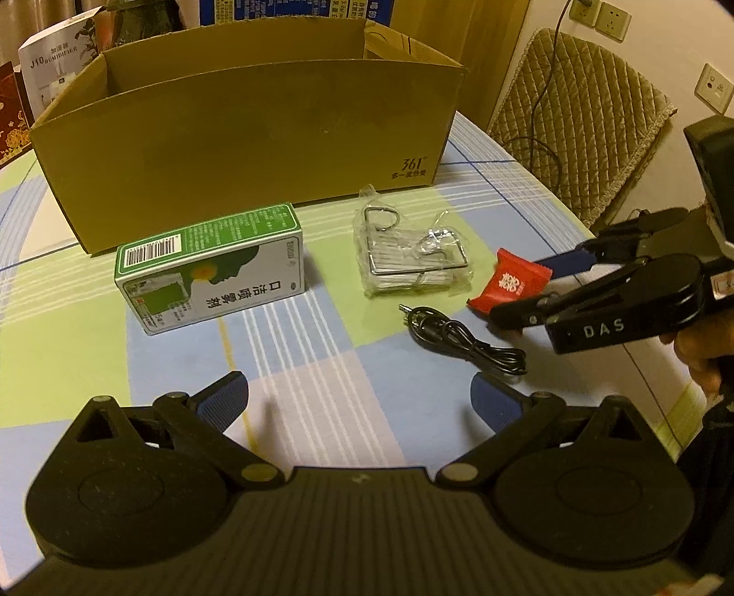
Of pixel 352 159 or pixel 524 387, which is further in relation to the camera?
pixel 352 159

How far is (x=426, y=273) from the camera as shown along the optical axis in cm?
23.5

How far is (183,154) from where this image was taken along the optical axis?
201mm

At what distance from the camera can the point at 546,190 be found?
0.369 metres

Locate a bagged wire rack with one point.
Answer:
[413,256]

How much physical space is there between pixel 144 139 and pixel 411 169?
0.747 ft

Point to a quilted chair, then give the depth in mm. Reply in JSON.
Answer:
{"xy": [577, 115], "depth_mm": 608}

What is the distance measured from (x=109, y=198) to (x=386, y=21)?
0.450 metres

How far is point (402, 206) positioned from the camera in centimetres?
30.4

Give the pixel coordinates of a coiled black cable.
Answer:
[462, 339]

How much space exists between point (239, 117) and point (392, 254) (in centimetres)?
14.3

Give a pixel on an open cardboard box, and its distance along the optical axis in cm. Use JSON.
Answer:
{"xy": [248, 138], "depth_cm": 21.3}

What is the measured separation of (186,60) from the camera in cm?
29.0

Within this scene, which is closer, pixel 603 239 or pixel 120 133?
pixel 120 133

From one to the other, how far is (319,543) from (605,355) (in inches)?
11.07

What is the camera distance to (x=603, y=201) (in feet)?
2.014

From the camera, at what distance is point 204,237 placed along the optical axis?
0.591 feet

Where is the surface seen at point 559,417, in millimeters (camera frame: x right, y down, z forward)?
(54, 34, 78)

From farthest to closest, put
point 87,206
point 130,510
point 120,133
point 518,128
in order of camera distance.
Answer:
point 518,128
point 87,206
point 120,133
point 130,510

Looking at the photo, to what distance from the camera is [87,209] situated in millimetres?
192

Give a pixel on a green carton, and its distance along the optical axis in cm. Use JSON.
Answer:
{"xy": [210, 271], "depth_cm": 18.3}

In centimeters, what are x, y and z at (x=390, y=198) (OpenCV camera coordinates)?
(2.6, -8.8, 30.9)
